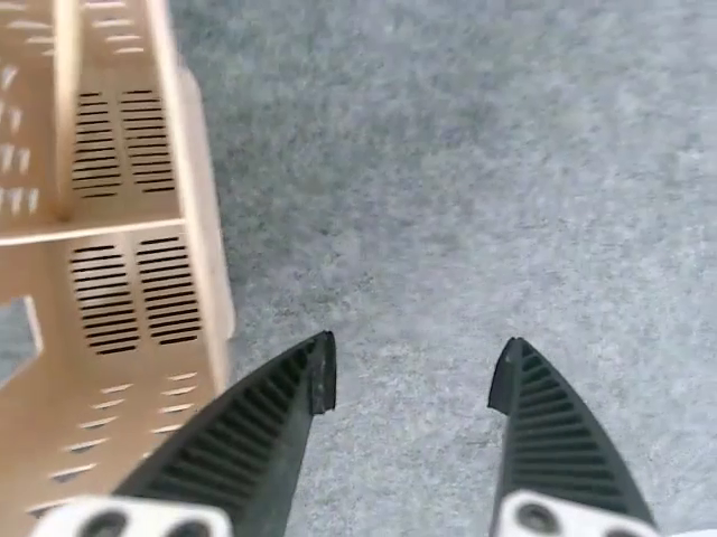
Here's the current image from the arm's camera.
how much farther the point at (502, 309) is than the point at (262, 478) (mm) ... 222
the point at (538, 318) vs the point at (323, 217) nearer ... point at (323, 217)
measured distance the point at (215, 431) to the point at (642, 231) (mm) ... 314
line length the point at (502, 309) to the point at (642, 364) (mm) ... 115
